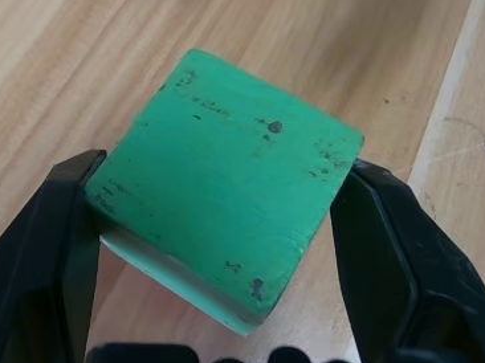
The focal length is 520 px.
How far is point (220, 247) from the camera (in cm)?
9.2
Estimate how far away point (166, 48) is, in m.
0.227
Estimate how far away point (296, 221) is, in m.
0.094
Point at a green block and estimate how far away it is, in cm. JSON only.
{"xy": [215, 191], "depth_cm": 9.6}
